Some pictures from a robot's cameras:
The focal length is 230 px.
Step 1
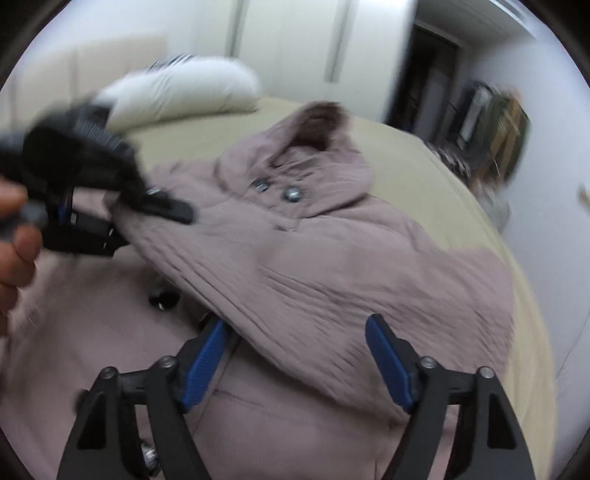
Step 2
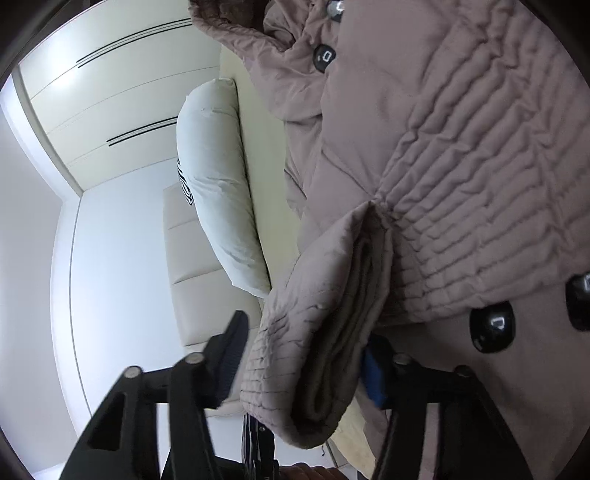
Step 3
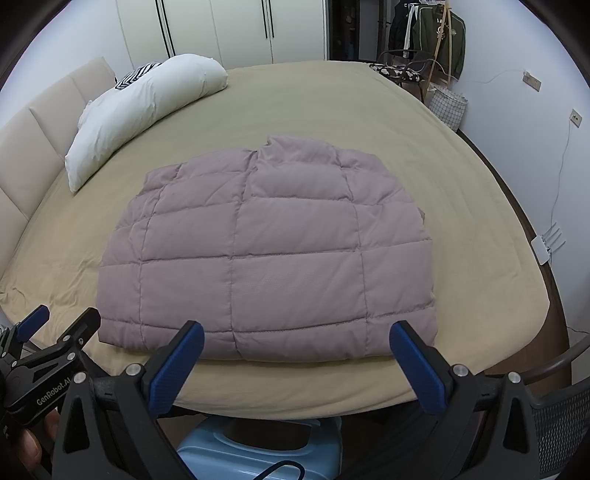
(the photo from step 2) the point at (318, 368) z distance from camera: 8 centimetres
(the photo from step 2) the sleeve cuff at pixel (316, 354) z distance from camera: 9 centimetres
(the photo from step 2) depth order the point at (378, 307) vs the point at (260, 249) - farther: The point at (260, 249)
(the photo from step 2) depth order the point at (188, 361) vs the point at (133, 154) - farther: The point at (133, 154)
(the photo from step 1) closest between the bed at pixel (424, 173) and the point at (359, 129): The bed at pixel (424, 173)
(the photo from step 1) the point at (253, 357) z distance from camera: 14 centimetres
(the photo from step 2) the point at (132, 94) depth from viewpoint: 112 centimetres
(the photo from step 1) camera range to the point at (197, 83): 58 centimetres
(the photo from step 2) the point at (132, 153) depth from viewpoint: 160 centimetres
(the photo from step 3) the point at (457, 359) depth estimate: 23 centimetres
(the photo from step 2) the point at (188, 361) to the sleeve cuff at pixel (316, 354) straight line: 5 centimetres
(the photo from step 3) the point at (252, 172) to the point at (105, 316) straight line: 30 centimetres
